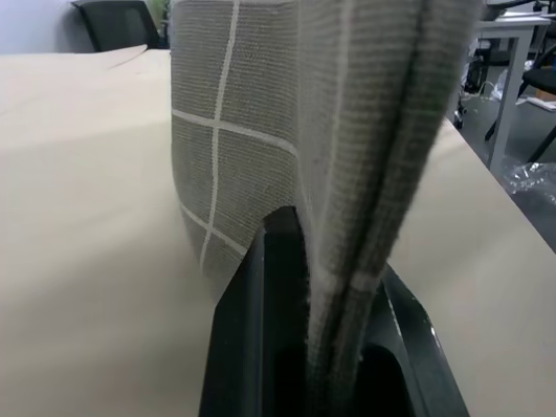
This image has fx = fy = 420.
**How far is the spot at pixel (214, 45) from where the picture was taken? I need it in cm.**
11.0 centimeters

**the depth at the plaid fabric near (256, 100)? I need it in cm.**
10.0 centimeters

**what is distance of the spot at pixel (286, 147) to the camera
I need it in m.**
0.095 meters

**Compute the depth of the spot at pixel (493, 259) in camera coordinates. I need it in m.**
0.179 meters

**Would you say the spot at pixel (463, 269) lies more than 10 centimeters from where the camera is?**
Yes

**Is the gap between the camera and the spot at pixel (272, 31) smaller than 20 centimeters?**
Yes

